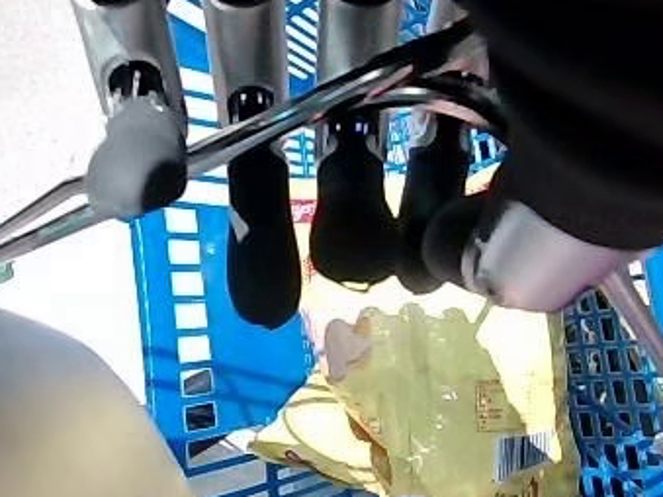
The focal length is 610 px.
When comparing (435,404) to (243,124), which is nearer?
(243,124)

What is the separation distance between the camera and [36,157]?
0.660 metres

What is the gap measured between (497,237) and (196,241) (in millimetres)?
324

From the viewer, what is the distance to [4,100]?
674 millimetres

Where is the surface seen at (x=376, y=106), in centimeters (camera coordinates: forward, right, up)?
(13.0, 0.9, 2.9)

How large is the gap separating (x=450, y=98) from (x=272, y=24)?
0.131 ft

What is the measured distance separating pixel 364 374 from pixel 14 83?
0.556 meters

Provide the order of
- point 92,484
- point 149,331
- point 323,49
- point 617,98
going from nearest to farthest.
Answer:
point 617,98
point 92,484
point 323,49
point 149,331

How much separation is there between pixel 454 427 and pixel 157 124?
0.309 metres

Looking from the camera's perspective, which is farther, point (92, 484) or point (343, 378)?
point (343, 378)

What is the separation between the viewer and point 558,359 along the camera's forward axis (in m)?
0.367

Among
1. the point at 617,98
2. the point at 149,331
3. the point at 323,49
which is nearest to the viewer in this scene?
the point at 617,98

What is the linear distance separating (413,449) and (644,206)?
32.0cm

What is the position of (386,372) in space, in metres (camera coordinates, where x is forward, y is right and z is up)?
(0.385, 0.033, -0.078)

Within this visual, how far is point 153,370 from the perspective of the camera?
33.7cm

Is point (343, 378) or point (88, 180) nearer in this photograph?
point (88, 180)

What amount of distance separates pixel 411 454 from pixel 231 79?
11.44 inches

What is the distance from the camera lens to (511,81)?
71 millimetres

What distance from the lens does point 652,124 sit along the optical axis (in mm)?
65

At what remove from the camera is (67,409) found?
104 mm

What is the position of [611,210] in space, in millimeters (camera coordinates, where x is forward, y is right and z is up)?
(80, 33, 4)

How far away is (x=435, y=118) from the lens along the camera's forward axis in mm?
138

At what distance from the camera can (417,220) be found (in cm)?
14.2
